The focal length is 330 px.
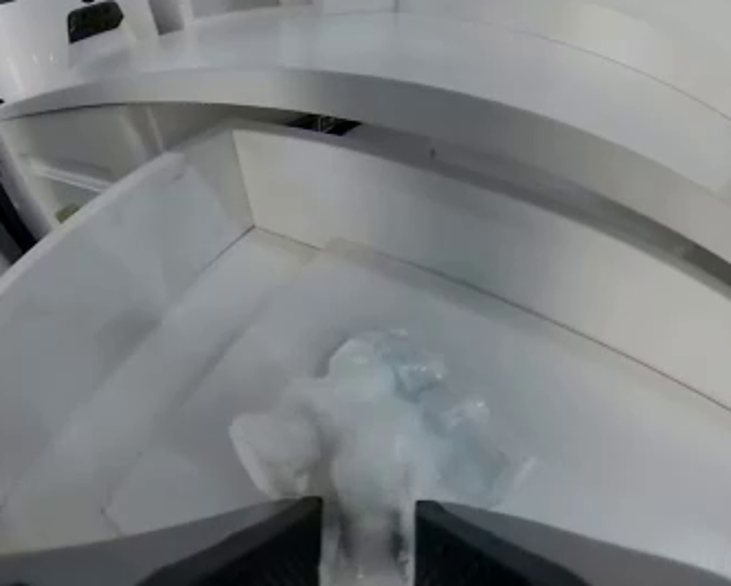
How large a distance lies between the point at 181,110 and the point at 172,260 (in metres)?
0.09

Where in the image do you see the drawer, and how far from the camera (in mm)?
[110, 385], 159 mm

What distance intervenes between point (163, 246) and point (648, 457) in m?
0.29

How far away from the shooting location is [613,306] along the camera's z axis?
152 millimetres

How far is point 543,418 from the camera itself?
137 millimetres

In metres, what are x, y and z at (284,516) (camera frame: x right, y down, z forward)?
(-0.024, 0.064, 0.081)

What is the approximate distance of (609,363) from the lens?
157mm

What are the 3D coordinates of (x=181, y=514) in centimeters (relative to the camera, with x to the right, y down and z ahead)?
(-7.8, 9.0, 10.9)

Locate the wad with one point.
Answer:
(385, 420)

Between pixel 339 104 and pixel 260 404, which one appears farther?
pixel 260 404

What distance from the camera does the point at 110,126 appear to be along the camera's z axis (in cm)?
16.7

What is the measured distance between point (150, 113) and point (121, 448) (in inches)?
7.29

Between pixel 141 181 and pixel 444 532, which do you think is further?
pixel 141 181

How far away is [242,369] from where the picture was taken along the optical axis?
156 mm

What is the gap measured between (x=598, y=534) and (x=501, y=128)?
159 mm

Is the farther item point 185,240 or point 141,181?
point 185,240

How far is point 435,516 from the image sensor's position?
0.08 m

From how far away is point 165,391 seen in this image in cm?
15.7

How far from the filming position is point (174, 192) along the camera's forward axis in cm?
18.0
